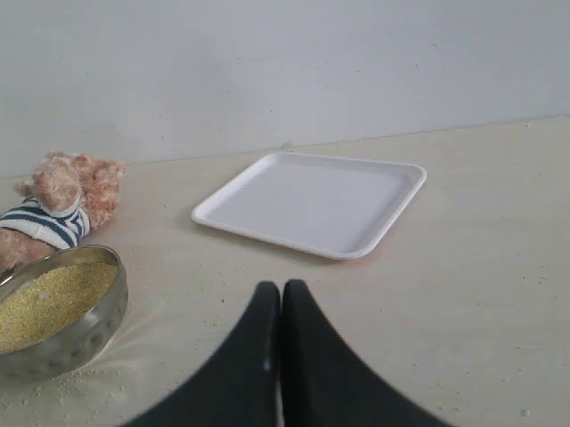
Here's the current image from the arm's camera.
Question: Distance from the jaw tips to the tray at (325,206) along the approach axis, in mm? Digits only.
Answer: 390

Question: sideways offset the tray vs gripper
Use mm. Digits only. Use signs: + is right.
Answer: +57

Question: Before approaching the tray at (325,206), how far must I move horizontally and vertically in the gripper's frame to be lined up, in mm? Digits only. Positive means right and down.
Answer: (+57, +127)

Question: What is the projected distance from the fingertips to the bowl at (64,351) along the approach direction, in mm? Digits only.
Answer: 187

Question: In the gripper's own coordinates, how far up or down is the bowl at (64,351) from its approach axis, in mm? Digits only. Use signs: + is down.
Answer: +168

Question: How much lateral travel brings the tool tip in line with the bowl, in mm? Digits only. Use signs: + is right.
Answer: -171

